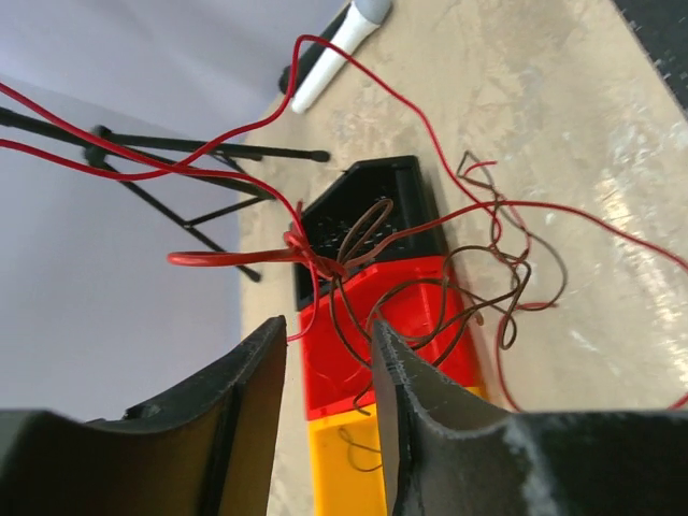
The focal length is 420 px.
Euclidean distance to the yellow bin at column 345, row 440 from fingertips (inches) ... 13.1
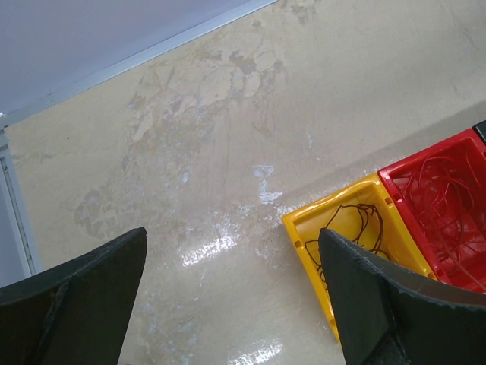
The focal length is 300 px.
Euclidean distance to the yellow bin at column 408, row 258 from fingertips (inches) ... 10.3
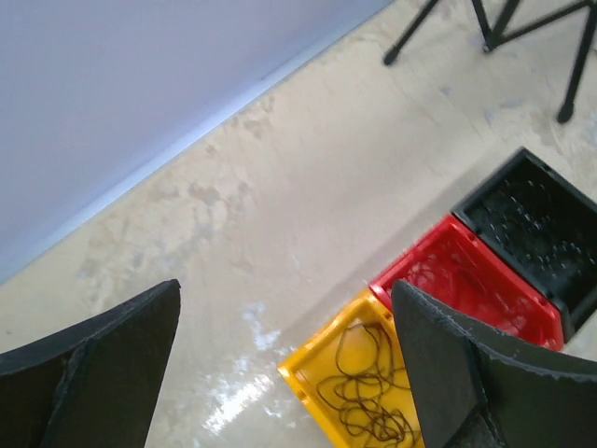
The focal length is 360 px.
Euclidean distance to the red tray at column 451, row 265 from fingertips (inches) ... 13.0
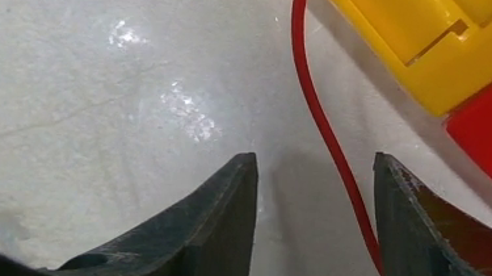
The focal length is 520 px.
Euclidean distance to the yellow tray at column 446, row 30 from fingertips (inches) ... 2.2
